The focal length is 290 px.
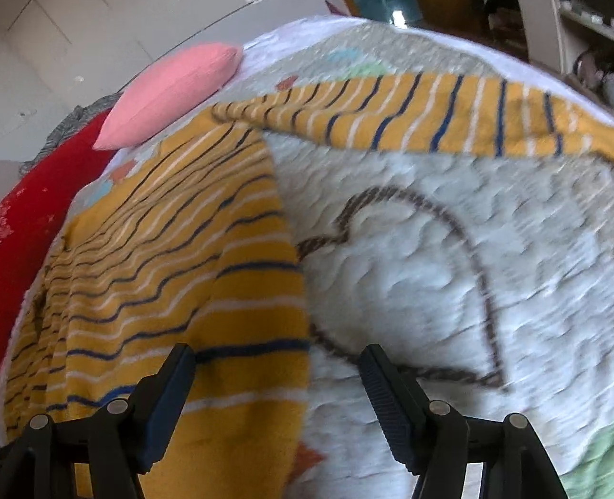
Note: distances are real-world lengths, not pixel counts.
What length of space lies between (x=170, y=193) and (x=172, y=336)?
194mm

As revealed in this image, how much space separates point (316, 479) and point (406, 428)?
0.194 ft

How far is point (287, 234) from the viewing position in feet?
0.562

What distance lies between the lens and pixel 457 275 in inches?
4.83

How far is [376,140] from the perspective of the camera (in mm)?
194

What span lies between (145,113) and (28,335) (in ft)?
1.749

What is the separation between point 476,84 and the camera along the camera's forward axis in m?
0.196

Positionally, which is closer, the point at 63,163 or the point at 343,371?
the point at 343,371

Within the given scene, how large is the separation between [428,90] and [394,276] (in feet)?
0.611

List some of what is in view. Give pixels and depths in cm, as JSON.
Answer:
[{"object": "white quilt", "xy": [449, 276], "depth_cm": 12.4}]

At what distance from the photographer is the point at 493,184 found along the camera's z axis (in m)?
0.143

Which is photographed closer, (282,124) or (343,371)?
(343,371)

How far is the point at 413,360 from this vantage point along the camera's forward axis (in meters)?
0.110

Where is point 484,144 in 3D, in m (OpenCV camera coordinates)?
(0.116, -0.069, 0.156)

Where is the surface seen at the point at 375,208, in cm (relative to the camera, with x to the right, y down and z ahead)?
(4.0, -2.4, 16.8)

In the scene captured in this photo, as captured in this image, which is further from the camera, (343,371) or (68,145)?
(68,145)

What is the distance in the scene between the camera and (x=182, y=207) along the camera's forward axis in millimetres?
251

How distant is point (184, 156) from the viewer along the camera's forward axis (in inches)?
13.48
